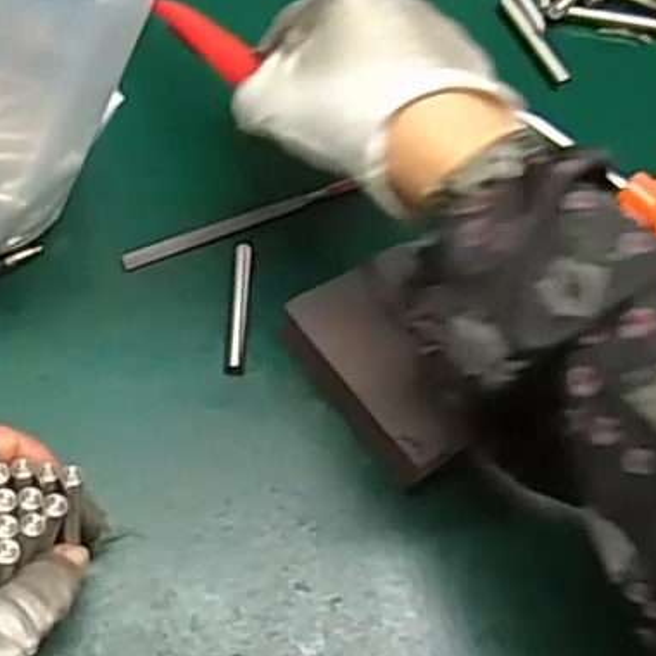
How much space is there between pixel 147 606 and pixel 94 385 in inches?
3.47

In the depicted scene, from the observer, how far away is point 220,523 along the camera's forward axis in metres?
0.37

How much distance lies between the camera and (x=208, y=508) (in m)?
0.38

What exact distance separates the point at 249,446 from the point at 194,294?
7.0 centimetres

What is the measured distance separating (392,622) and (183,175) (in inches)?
8.10

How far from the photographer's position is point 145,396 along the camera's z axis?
392 millimetres

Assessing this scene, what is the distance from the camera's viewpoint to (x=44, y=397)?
0.38 metres

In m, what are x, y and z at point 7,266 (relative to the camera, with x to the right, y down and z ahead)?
(-0.132, -0.025, 0.407)

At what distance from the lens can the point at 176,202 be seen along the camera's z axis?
435 millimetres

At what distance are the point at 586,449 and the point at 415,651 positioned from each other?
4.37 inches

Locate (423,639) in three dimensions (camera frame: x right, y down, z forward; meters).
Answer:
(0.033, 0.110, 0.365)

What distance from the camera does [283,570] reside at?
1.209ft

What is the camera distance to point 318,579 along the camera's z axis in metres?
0.37

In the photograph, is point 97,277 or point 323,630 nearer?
point 323,630

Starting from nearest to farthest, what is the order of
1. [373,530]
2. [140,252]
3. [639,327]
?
[639,327] → [373,530] → [140,252]

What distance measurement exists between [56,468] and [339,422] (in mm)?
121

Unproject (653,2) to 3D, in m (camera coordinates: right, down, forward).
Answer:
(0.165, -0.167, 0.532)

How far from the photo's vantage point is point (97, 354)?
39.8cm

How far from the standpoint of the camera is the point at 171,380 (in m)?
0.40

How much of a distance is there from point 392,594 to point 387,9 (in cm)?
20.7

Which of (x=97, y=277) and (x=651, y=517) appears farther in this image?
(x=97, y=277)

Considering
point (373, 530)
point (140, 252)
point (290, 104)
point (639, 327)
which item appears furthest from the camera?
point (140, 252)

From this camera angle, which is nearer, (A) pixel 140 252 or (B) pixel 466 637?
(B) pixel 466 637
